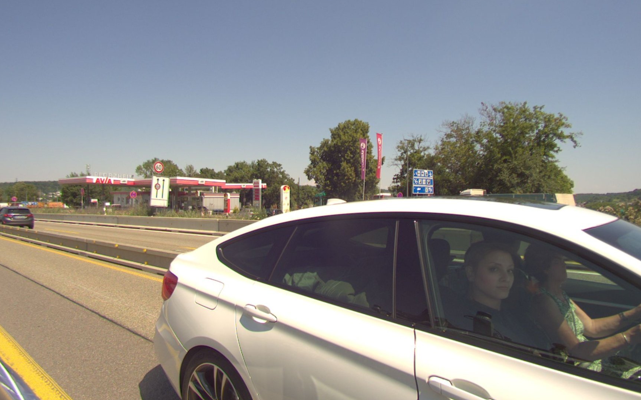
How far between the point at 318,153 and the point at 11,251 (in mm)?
31696

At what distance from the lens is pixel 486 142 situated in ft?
147

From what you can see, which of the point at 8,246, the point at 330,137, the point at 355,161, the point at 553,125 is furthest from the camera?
the point at 553,125

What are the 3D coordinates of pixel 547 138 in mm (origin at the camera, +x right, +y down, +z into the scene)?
(29634, -7845, 49750)

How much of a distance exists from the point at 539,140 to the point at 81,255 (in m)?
50.7

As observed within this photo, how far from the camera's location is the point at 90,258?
9.94 metres

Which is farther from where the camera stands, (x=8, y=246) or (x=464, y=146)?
(x=464, y=146)

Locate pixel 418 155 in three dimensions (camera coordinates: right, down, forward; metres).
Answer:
(14.57, -6.39, 56.00)

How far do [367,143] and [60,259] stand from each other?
33.0m

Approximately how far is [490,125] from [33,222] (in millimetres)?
45177

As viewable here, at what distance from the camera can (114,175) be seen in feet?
165

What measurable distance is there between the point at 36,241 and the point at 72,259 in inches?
213

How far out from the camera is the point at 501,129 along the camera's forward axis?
1662 inches

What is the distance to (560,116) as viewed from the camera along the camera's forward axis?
4772cm

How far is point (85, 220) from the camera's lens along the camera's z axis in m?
29.4

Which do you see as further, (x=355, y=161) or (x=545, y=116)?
(x=545, y=116)

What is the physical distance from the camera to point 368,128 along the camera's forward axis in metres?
40.4

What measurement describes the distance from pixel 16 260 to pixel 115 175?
151 feet

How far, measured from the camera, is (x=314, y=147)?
41.3 meters

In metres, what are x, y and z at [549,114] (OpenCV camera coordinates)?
(27.19, -9.88, 45.19)

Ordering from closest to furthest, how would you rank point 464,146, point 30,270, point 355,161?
point 30,270, point 355,161, point 464,146

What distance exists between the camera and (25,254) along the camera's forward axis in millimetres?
10937
